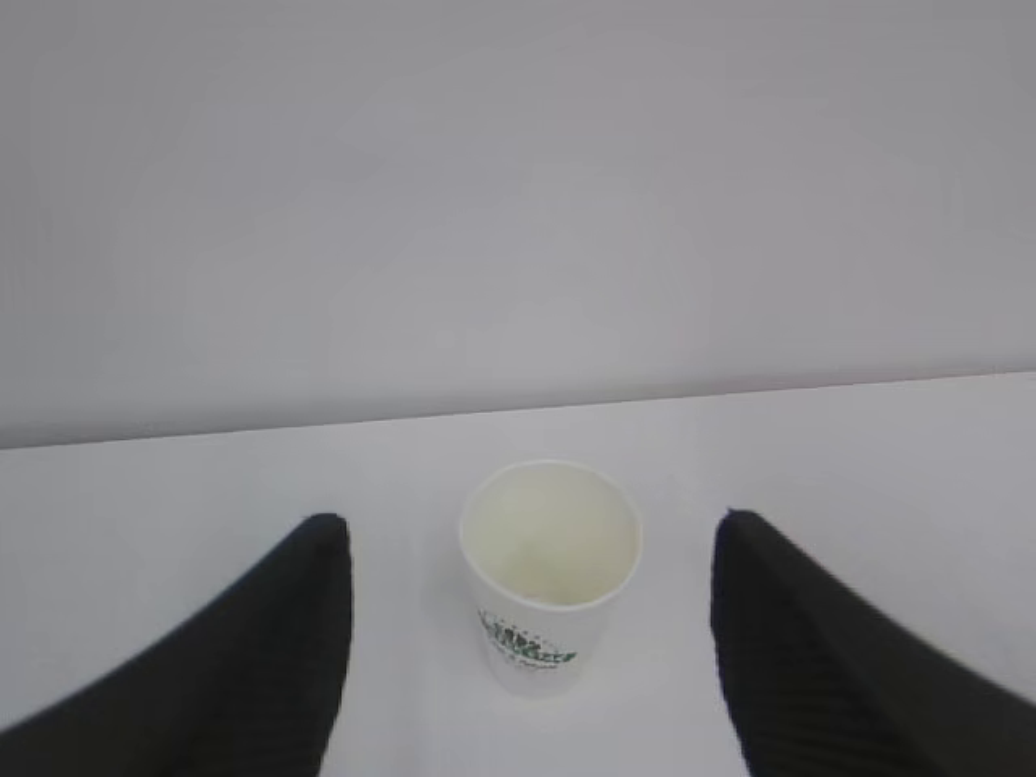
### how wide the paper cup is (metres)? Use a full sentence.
The real-world width of the paper cup is close to 0.081 m.

